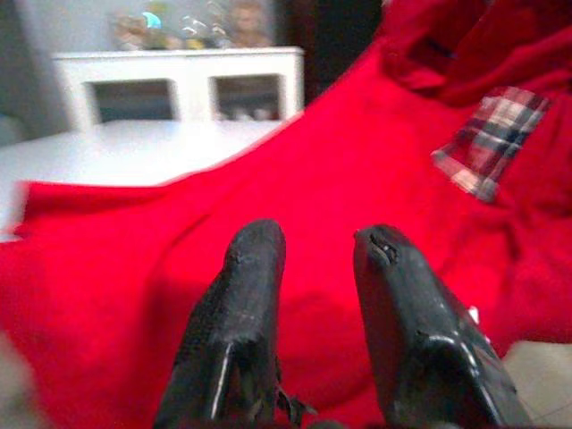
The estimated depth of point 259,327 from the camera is 6 centimetres.
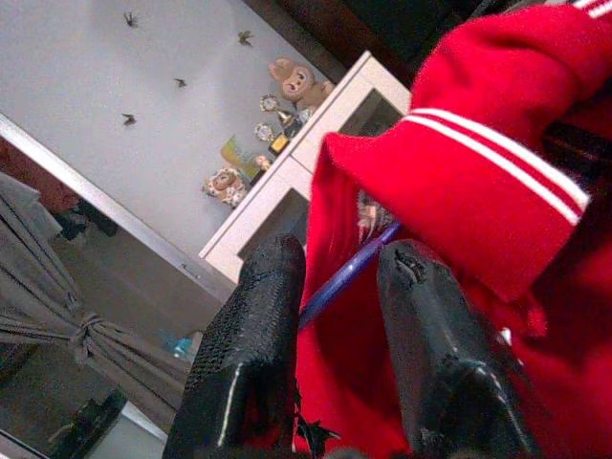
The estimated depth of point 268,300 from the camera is 7 centimetres.
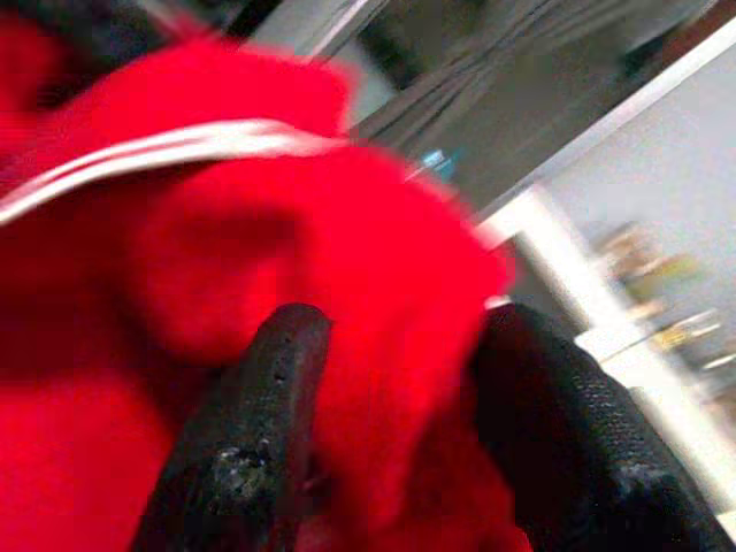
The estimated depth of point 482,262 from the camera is 10 centimetres.
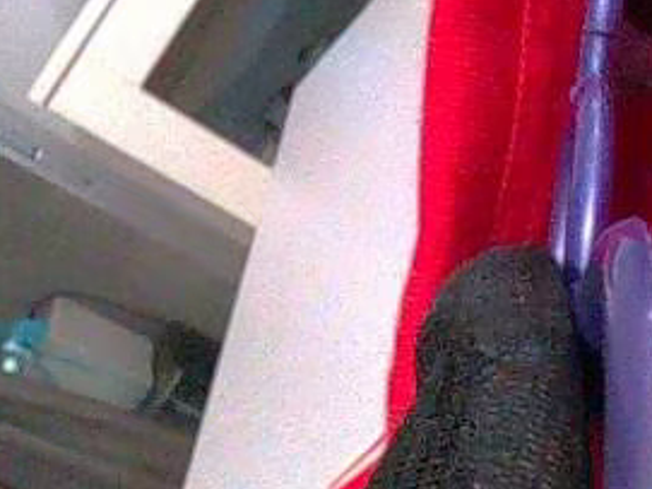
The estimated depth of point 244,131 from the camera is 101 centimetres.
